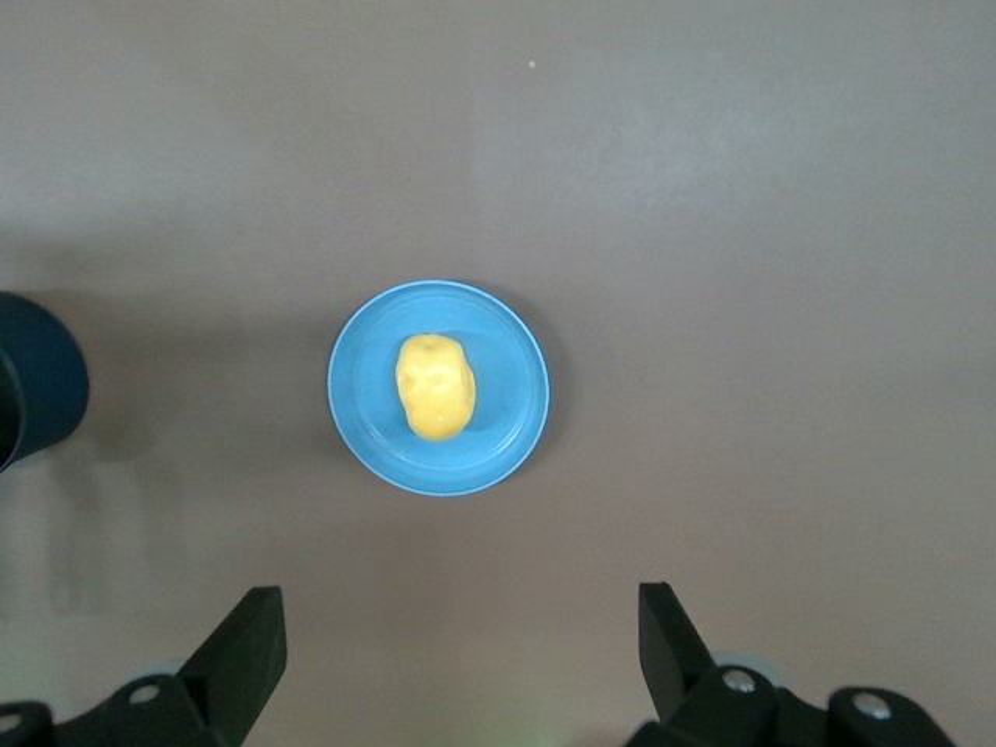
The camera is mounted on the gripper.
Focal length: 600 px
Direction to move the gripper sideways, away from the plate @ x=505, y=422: left.
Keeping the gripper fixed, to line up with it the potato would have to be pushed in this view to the right.
